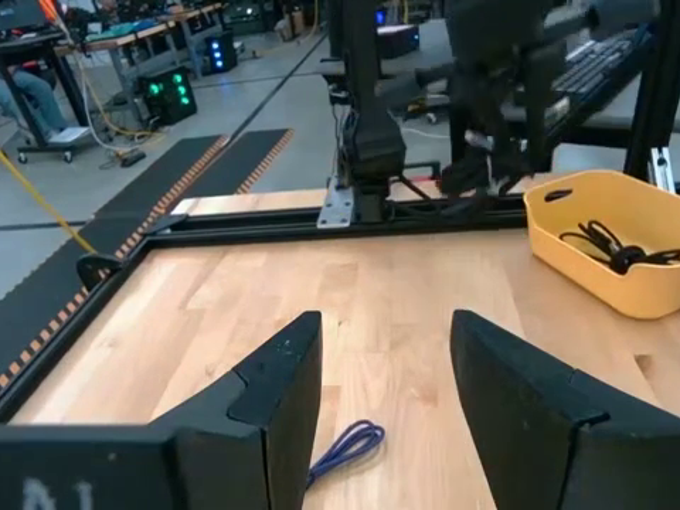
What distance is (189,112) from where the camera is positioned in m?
4.898

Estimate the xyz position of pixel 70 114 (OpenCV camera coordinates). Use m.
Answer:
(-2.669, -1.394, 4.537)

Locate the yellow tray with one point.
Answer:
(631, 242)

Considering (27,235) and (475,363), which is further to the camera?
(27,235)

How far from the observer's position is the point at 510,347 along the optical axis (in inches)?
3.30

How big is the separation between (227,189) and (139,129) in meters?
2.165

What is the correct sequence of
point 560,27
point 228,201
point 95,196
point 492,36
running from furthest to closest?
point 95,196 > point 228,201 > point 560,27 > point 492,36

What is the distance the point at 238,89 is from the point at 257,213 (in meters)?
5.226

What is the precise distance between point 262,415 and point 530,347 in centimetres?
5.1

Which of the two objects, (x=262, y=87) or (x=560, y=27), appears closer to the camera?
(x=560, y=27)

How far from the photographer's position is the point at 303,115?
4.277 metres

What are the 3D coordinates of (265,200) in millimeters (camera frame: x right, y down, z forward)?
(-132, -97, 822)

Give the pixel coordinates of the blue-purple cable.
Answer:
(347, 446)

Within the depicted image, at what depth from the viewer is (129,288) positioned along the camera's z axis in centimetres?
66.1

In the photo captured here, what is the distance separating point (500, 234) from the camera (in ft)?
2.116

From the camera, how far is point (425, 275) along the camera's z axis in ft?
1.936

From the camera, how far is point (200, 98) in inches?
211.75

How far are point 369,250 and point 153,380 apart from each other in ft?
1.067

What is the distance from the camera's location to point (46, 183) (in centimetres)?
371.0
